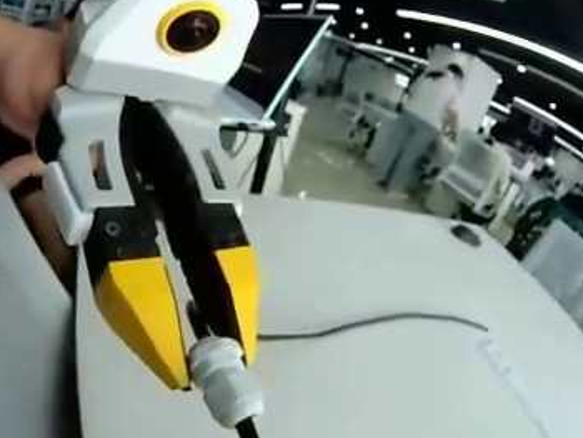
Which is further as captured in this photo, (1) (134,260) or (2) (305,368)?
(2) (305,368)

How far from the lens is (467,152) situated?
2873mm

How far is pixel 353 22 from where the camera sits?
17.240ft

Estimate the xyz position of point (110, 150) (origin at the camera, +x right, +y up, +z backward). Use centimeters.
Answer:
(-6.9, 3.0, -12.5)

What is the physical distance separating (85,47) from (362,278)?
0.515 m

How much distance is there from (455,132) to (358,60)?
2676 millimetres

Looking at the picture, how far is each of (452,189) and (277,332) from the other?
117.58 inches

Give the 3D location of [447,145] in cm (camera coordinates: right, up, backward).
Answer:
(156.3, 80.0, -328.8)

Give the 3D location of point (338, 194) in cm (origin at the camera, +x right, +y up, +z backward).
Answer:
(43.5, 23.7, -323.2)

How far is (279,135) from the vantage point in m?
0.808

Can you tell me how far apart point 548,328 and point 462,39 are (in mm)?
5639

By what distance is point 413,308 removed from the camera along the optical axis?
531mm

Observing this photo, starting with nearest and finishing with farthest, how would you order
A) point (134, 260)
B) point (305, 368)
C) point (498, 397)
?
point (134, 260)
point (305, 368)
point (498, 397)

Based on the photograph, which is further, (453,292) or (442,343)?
(453,292)

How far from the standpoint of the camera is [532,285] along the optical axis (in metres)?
0.874

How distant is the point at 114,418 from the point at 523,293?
95.7cm

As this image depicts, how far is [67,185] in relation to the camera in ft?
0.363

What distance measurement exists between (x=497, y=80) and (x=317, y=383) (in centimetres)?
568.5

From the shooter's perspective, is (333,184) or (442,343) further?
(333,184)

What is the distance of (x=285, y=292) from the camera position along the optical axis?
461 millimetres

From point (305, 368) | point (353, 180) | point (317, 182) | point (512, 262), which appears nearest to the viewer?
point (305, 368)

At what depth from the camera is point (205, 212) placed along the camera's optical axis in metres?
0.142

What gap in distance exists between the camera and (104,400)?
24.3 centimetres
